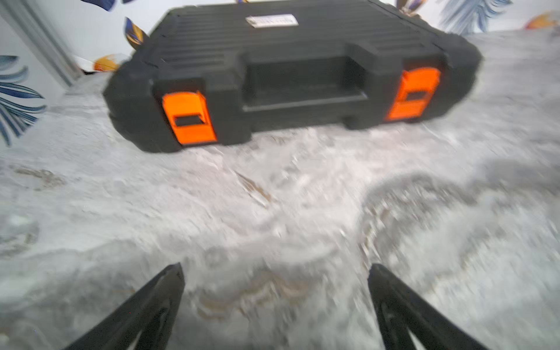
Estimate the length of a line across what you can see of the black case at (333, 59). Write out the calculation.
Real size: about 34.5 cm
Edges: (105, 88), (470, 43)
Apparent size = sqrt((470 - 105)^2 + (88 - 43)^2) = 368 px
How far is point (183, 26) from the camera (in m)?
0.254
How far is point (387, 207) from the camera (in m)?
0.170
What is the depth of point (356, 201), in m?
0.174
